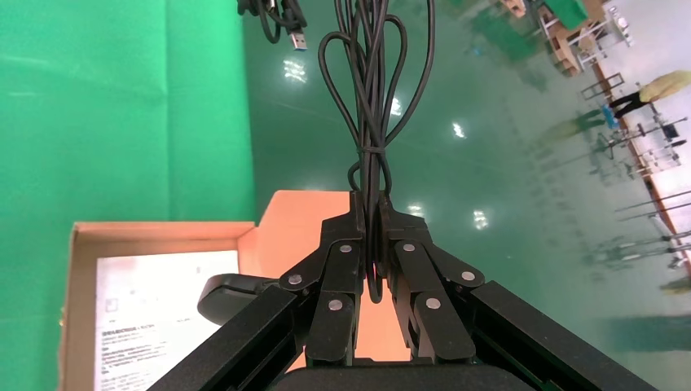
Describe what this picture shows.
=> A black gripper holds a bundle of black cable above an open cardboard box with a printed white sheet or panel in it, beside a green surface, with a shiny green floor and a person in the background.
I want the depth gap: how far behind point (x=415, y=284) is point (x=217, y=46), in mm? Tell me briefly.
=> The distance from the camera to point (x=217, y=46) exceeds that to point (x=415, y=284) by 445 millimeters.
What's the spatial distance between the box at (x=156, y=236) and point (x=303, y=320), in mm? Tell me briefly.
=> The Euclidean distance from the box at (x=156, y=236) to point (x=303, y=320) measures 338 millimeters.
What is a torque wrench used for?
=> It is used to tighten a bolt or nut to a set amount of turning force.
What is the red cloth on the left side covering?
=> The cloth on the left is green, not red, and what lies under it can't be seen.
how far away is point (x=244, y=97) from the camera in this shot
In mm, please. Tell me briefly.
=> Point (x=244, y=97) appears at a camera distance of 542 millimeters.
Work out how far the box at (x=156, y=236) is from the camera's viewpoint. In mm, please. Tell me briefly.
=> Measured from the camera, the box at (x=156, y=236) is 378 millimeters away.
